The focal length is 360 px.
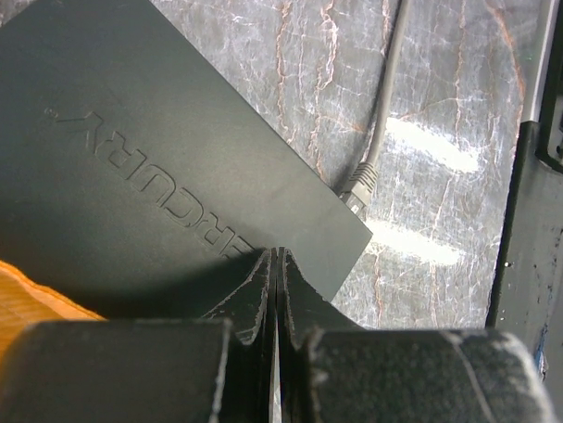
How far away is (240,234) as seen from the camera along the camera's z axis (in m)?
0.15

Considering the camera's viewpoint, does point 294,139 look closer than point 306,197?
No

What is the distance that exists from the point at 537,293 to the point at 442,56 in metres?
0.20

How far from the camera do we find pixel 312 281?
164 mm

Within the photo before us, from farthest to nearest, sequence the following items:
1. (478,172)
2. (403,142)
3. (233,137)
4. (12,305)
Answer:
1. (478,172)
2. (403,142)
3. (233,137)
4. (12,305)

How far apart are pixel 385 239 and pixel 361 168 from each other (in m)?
0.05

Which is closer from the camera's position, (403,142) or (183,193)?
(183,193)

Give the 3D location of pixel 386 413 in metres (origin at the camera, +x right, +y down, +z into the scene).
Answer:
(0.009, 0.016, 0.029)

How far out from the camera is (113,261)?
0.13 m

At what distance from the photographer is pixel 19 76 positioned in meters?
0.11

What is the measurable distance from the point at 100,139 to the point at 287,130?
91mm

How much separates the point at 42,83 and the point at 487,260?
11.11 inches

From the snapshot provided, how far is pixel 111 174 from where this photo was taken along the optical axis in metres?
0.13

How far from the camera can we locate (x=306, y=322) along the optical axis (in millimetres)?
79

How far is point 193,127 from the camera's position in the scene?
5.48 inches

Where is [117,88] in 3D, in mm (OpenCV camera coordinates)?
(-58, -43, 127)

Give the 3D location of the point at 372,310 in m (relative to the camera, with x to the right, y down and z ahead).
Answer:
(0.054, 0.058, 0.213)

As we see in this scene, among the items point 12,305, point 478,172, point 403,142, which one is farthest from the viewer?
point 478,172

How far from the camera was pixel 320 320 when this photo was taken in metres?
0.08

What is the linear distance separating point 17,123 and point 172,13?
83 mm

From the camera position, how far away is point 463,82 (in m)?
0.25

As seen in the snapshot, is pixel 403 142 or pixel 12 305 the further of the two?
pixel 403 142

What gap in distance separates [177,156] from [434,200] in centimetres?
17.2
